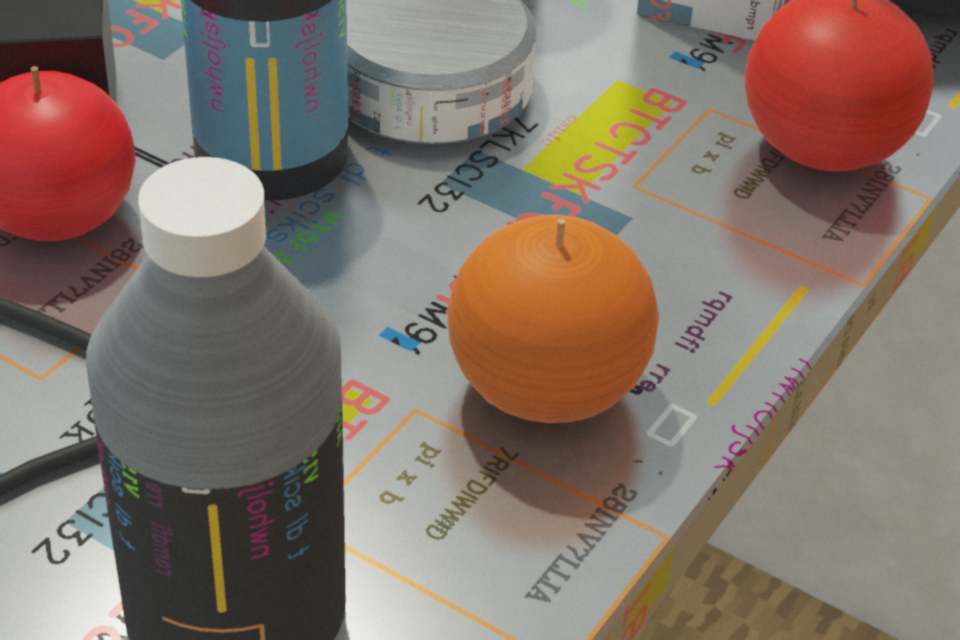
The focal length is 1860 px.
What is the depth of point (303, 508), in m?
0.49
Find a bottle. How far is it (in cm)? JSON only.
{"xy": [220, 424], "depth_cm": 46.1}
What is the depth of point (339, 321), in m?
0.67
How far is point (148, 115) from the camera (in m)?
0.76
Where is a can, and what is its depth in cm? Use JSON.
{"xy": [438, 67], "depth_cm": 72.7}
